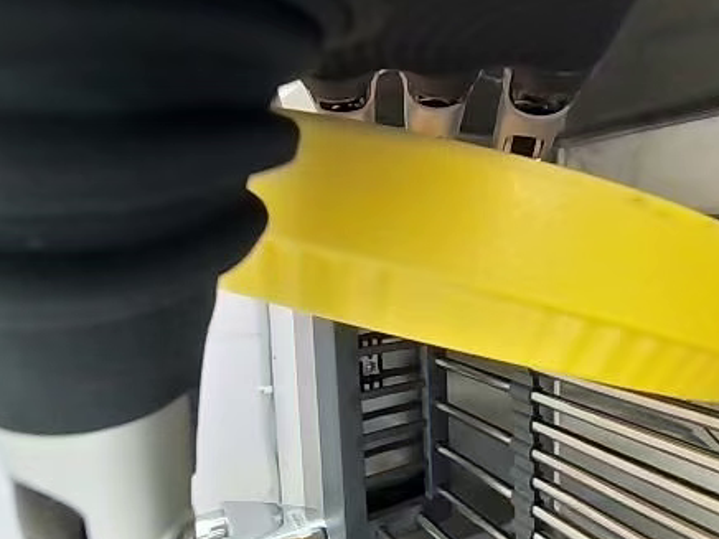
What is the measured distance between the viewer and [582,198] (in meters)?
0.096

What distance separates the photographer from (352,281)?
10.6 cm

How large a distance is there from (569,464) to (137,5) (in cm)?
32.0

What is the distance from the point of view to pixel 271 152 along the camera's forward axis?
62mm

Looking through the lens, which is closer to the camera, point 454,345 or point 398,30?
point 398,30

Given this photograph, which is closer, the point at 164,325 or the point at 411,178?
the point at 164,325

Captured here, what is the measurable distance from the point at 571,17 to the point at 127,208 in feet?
0.229

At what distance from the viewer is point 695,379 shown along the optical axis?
11.7 centimetres

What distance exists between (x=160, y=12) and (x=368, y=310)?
7.4cm

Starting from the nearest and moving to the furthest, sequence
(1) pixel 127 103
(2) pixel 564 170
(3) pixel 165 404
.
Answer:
(1) pixel 127 103
(3) pixel 165 404
(2) pixel 564 170

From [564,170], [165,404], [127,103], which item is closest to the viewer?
[127,103]

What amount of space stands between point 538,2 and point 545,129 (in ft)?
0.177

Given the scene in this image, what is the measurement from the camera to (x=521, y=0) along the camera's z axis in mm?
76

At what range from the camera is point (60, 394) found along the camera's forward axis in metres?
0.063

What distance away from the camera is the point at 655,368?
10.9 cm

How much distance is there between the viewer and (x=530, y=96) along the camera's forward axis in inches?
4.52

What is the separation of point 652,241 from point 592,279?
0.014 meters

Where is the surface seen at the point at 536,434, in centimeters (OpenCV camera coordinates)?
(11.2, 10.4, 32.2)

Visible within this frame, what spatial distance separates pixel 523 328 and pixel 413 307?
23 millimetres

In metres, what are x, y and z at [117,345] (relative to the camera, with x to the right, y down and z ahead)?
(-0.028, 0.009, 0.062)

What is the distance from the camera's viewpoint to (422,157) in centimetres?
9.8

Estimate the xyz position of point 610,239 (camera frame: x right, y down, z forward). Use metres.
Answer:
(0.048, -0.006, 0.097)
